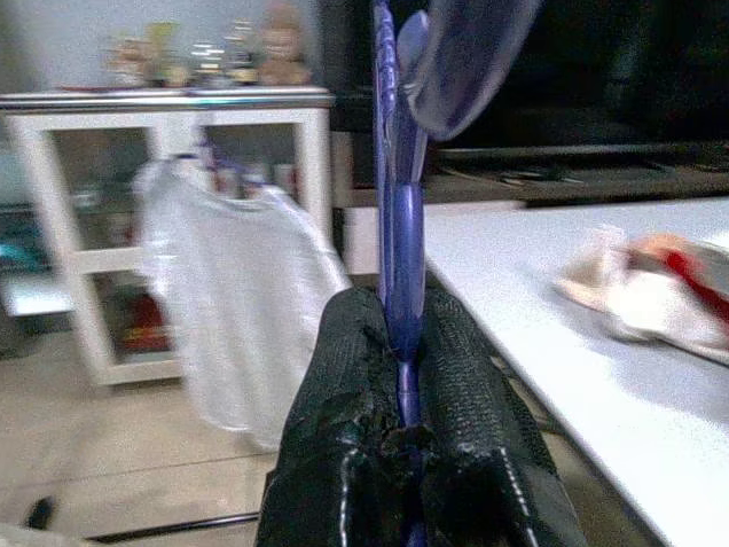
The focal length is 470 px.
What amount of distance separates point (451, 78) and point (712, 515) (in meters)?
0.317

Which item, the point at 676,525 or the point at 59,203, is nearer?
the point at 676,525

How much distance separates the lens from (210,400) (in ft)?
2.931

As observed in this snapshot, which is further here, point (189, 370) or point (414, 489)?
point (189, 370)

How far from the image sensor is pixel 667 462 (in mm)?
296

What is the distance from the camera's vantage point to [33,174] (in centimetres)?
105.0

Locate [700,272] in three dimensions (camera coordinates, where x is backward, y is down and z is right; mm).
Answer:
(-381, -1, 277)

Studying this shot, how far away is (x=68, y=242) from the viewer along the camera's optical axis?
1.139 m

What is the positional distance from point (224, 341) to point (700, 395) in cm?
67.8

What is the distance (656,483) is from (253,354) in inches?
24.57

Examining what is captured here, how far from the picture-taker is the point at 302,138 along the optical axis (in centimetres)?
109.4

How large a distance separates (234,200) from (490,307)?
14.59 inches

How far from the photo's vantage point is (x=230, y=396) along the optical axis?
2.871ft

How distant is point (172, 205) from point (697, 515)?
2.262 feet

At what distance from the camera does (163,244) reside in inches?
28.98

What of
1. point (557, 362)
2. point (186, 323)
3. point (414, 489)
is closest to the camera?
point (414, 489)

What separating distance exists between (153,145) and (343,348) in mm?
1133

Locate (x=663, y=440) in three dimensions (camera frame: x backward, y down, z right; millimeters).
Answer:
(-311, 112, 200)

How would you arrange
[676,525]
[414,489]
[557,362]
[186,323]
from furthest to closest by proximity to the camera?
1. [186,323]
2. [557,362]
3. [676,525]
4. [414,489]

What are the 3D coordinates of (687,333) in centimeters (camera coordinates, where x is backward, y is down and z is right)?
(-39.3, 5.0, 27.3)

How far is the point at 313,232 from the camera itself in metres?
0.593

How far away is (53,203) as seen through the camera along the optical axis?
108.8 centimetres

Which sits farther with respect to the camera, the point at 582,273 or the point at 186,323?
the point at 186,323
